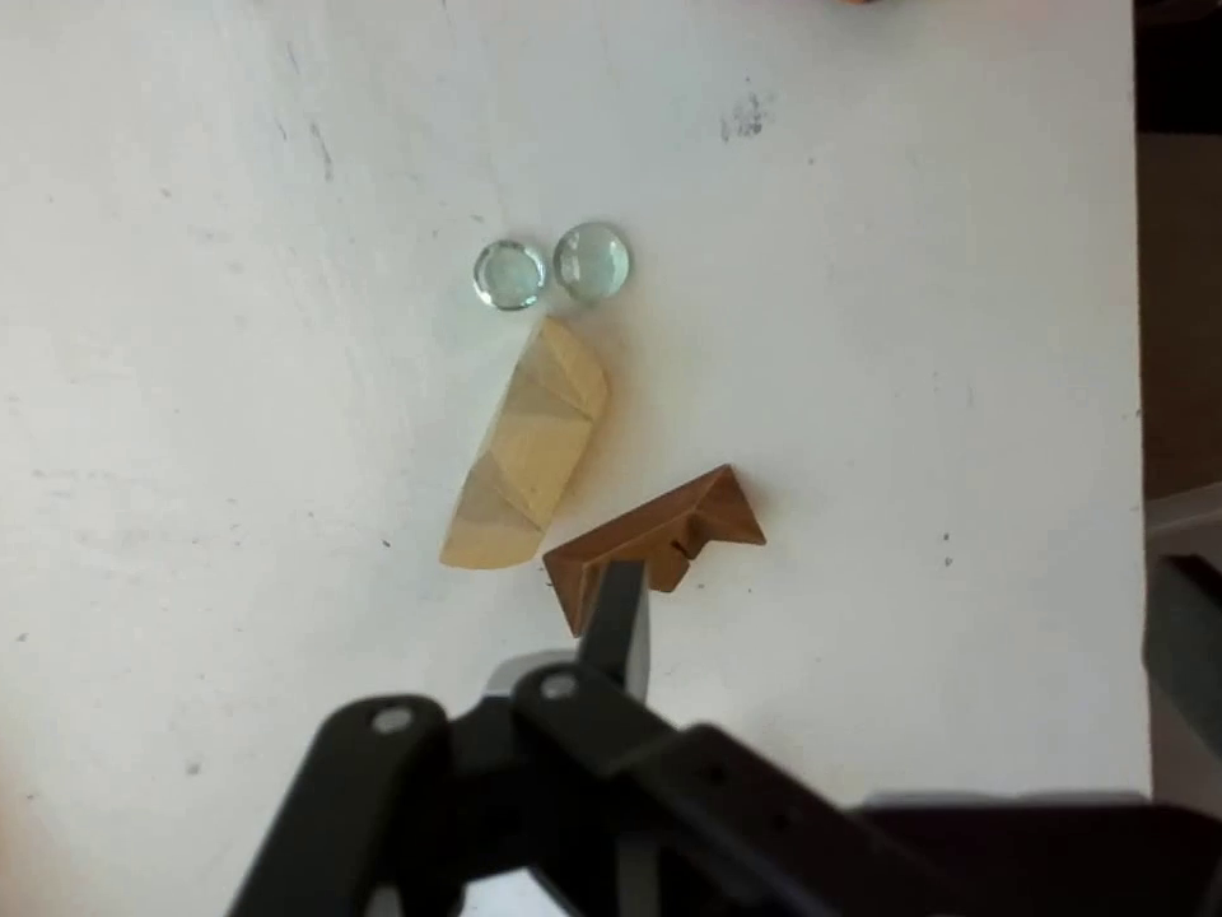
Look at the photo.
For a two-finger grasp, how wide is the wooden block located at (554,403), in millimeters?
24
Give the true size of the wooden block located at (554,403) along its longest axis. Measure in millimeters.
68
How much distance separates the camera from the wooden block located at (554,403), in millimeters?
247
